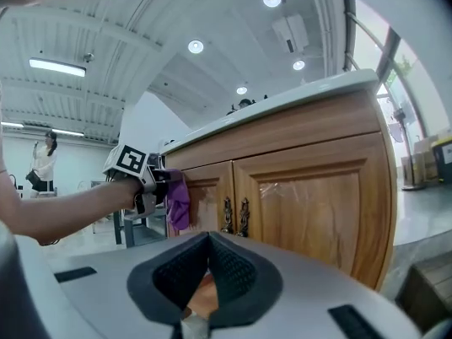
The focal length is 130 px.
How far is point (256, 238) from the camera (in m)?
0.222
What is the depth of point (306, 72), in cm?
413.0
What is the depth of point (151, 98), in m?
3.872
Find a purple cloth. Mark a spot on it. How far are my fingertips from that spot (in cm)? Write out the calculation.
Where the fingertips would meet: at (200, 230), depth ~ 10.7 cm
Purple cloth: at (178, 200), depth ~ 34.4 cm
Forward = object depth - fingertip depth = 34.4 - 10.7 = 23.7 cm
Right of the fingertips ~ -7.8 cm
Down from the fingertips ~ 3.0 cm
Distance = sqrt(forward**2 + right**2 + down**2) = sqrt(23.7**2 + (-7.8)**2 + 3.0**2) = 25.1 cm
